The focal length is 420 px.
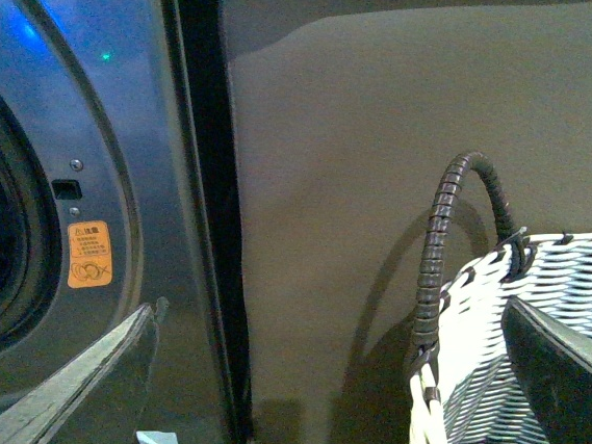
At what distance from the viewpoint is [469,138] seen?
0.295 meters

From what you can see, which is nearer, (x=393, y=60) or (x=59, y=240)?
(x=393, y=60)

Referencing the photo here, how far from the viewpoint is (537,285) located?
0.337m

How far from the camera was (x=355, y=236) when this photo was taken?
33.8cm

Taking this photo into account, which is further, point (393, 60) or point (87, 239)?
point (87, 239)

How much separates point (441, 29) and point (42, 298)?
38.0 centimetres

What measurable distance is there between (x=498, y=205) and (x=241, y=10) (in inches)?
8.40

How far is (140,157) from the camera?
0.926 feet

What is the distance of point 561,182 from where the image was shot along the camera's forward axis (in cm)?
31.2

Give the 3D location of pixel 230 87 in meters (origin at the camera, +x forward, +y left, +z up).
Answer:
(0.282, 0.045, 0.092)

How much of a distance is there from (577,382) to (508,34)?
0.821 ft

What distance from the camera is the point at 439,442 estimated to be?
0.560ft

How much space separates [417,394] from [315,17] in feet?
0.729

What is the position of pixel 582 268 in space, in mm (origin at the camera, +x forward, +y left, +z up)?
(336, -230, -38)

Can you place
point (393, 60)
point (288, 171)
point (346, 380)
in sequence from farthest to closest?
point (346, 380)
point (288, 171)
point (393, 60)

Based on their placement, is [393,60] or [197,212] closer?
[393,60]

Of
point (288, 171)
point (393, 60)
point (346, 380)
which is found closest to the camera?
point (393, 60)

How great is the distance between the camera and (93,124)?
0.888ft

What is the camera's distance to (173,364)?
0.387m

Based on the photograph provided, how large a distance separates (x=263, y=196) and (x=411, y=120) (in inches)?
4.80

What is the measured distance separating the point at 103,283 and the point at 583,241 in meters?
0.385

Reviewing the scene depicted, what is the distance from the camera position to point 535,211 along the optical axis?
1.063ft

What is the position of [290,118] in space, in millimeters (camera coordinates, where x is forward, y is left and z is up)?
(290, 4, 73)
